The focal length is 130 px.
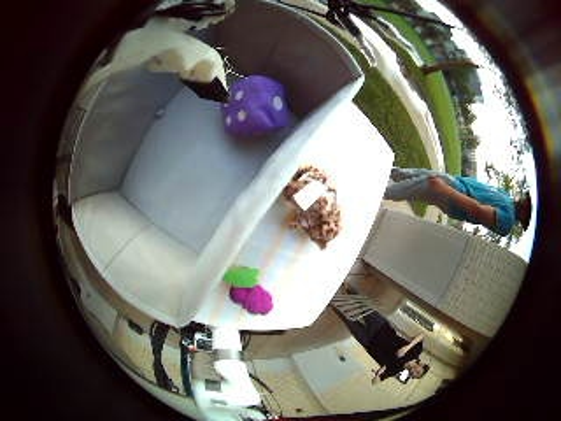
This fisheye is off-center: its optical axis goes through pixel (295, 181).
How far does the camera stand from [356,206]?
13.20 inches

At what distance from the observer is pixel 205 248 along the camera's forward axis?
0.578 ft

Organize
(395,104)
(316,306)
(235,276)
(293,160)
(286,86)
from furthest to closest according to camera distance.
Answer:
(395,104), (316,306), (235,276), (286,86), (293,160)

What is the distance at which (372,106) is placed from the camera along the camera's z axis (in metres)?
1.263

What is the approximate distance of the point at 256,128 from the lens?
0.527 feet

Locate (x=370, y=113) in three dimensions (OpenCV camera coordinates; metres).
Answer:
(0.923, -0.946, 1.269)

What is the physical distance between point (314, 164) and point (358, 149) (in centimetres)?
14.1

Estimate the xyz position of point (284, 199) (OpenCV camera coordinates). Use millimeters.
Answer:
(-15, 12, 253)

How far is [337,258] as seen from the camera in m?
0.339

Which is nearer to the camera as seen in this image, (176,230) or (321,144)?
(176,230)

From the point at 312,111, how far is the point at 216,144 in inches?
6.35

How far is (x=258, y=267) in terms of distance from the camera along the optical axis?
0.830ft

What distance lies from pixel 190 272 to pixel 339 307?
1.847 feet

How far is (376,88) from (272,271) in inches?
84.75

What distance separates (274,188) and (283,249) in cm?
22.4

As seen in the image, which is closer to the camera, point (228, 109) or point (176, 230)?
point (228, 109)

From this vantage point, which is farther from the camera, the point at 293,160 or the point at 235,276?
the point at 235,276

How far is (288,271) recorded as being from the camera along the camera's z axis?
283 millimetres

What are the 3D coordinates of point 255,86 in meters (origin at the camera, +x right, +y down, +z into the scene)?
(-0.048, -0.135, 0.136)

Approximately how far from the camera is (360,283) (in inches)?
67.30

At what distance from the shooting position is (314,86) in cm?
14.9

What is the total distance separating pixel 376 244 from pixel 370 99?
6.096 feet

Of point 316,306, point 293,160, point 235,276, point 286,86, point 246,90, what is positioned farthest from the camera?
point 316,306
